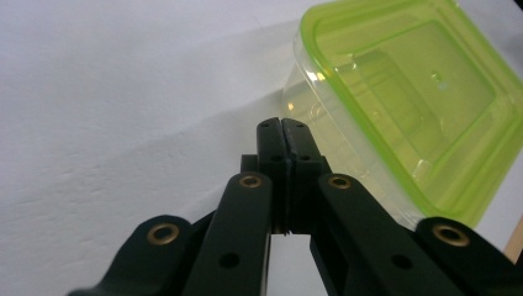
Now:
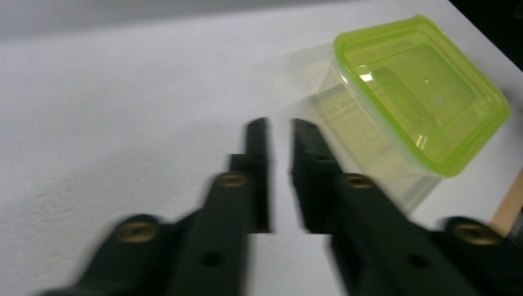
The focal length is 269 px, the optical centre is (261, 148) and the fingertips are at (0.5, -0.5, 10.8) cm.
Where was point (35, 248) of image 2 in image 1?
[65, 232]
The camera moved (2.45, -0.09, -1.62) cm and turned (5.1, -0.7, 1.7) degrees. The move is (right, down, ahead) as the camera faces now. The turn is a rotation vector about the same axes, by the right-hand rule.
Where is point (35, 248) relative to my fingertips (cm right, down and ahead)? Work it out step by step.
Same point in image 1: (65, 232)
Lens distortion: small
With the camera's turn undone = (65, 232) rotated by (-5.1, 0.7, -1.7) degrees = (67, 264)
Shift in x = 67 - 35 = 32 px
Pixels from centre = 67 - 261 = -194 px
Depth = (focal length * move right - pixels from centre * move ahead) / shift = (269 * 2.45 - (-194) * (-1.62)) / 32 = (659.05 - 314.28) / 32 = 344.77 / 32 = 10.8 cm
Right of the camera ~ -9.2 cm
Down from the camera ~ 4.1 cm
From the fingertips = (right, down, depth) - fingertips = (-9.2, 4.1, 10.8) - (0.5, -0.5, 10.8) = (-9.7, 4.6, 0.0) cm
If I closed now, would that point be between the fingertips? no
